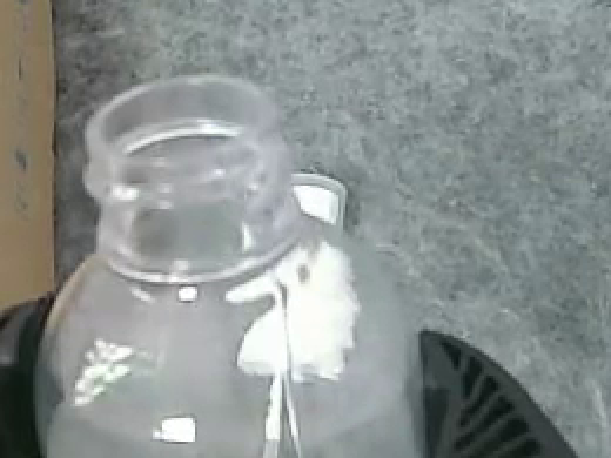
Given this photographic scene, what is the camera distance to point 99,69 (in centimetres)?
29.6

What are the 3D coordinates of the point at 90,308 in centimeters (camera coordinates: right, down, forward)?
(-2.5, 0.9, 12.3)

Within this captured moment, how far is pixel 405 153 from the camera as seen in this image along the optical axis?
0.915 feet

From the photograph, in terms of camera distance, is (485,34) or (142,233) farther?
(485,34)

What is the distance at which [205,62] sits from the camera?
29.3cm

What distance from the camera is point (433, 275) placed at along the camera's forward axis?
267mm

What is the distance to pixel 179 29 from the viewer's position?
29.8 cm

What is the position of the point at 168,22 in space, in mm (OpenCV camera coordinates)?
(-39, -59, 299)

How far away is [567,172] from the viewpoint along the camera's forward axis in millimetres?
272

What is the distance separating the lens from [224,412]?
0.12 metres

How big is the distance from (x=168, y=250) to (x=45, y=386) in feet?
0.07

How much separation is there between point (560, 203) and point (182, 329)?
0.17m

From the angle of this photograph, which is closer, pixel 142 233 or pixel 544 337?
pixel 142 233

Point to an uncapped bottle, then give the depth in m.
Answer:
[184, 179], 0.117 m

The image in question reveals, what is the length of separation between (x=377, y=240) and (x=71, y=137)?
0.09 m

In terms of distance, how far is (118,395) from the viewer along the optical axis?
0.12 meters

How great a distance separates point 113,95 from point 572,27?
0.13m
